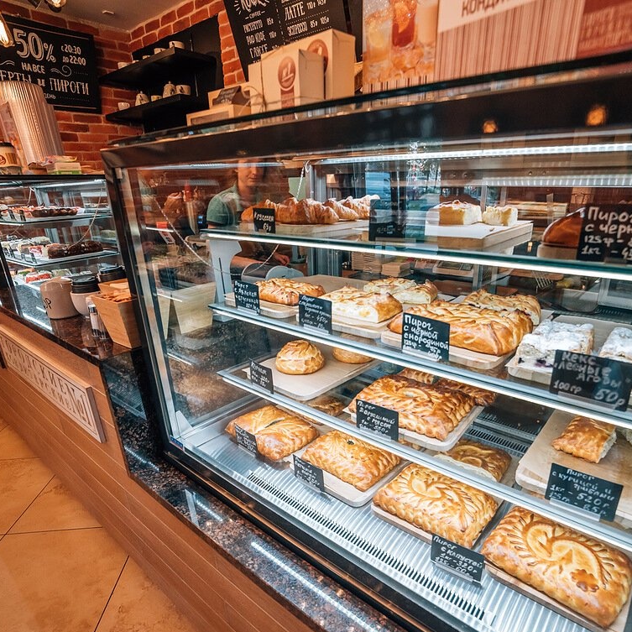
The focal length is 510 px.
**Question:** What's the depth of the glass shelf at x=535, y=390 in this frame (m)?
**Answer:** 0.720

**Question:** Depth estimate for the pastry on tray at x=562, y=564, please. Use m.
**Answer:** 0.748

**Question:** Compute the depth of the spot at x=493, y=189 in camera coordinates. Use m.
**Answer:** 0.924

